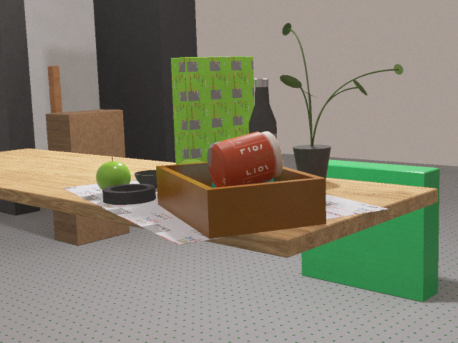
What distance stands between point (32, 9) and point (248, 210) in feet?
17.007

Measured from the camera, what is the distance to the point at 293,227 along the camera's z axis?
105.3 cm

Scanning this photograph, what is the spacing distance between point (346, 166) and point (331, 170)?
0.072 m

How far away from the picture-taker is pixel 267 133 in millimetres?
1144

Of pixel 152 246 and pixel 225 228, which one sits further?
pixel 152 246

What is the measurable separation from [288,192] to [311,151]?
16.48 inches

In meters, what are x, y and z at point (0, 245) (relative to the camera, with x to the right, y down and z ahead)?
(-1.200, 0.389, 3.498)

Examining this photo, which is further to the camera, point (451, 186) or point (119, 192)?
point (451, 186)

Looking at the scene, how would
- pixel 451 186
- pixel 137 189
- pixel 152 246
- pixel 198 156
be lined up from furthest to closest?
pixel 451 186
pixel 152 246
pixel 198 156
pixel 137 189

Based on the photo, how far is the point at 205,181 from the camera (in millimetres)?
1297

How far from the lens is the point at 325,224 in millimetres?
1074

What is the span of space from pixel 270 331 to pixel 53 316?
809 mm

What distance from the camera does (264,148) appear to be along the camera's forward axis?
1.113 metres

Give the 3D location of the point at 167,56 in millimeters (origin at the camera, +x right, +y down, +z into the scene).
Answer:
(-363, -686, 3952)

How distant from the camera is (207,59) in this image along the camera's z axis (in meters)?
1.473

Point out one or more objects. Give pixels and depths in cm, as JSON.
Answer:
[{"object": "jar", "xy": [245, 160], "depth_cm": 109.9}]

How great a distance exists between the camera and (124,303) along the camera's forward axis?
2546mm

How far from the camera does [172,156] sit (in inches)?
159.00
